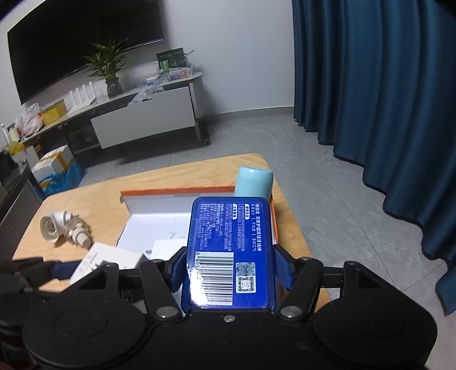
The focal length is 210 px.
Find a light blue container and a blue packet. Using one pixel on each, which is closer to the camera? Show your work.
Light blue container: at (254, 181), depth ≈ 22.9 cm
Blue packet: at (230, 269), depth ≈ 11.0 cm
Compare the depths: 11.0 < 22.9
Closer to the camera: blue packet
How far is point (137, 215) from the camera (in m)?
0.314
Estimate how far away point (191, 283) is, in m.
0.106
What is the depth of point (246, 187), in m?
0.233
